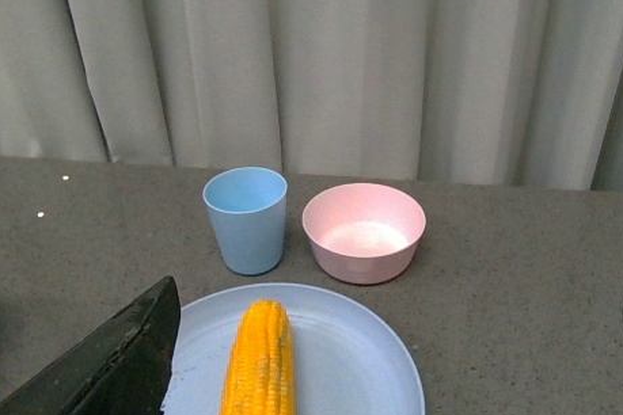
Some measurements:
To aim the TCP right at the plate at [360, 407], is that up or down in the image? Answer: In my own camera frame, to point at the plate I have to go down.
9 centimeters forward along the gripper axis — would that still leave it short of the plate? Answer: Yes
